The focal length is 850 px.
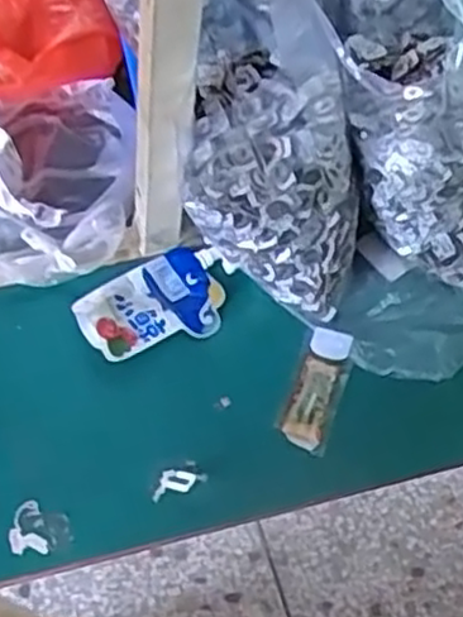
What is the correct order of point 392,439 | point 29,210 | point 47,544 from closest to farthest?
point 47,544, point 392,439, point 29,210

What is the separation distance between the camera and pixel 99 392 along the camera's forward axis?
822 mm

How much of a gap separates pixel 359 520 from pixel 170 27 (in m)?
1.131

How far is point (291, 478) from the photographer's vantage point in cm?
79.5

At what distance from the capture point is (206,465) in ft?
2.609

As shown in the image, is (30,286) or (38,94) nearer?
(30,286)

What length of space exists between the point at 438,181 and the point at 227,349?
26.0 centimetres

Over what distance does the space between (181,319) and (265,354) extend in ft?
0.305

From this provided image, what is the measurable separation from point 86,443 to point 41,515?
0.265ft

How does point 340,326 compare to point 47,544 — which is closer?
point 47,544

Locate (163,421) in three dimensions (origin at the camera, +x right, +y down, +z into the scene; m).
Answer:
(-0.066, 0.110, 0.815)

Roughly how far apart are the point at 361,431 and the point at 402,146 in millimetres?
274

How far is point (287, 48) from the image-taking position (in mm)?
832

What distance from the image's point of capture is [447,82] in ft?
2.709

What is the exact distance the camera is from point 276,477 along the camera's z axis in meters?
0.794

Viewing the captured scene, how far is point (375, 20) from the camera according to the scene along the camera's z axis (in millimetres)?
962

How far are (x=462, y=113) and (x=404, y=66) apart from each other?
0.305 feet

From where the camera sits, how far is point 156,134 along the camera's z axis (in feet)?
2.577

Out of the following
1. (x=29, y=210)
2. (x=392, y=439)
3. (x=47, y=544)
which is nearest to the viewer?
(x=47, y=544)

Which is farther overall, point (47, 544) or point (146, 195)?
point (146, 195)

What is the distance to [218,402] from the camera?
832 mm

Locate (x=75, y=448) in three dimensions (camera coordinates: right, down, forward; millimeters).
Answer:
(-148, 132, 787)

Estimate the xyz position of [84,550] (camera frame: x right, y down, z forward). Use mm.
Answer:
(-135, 221, 752)
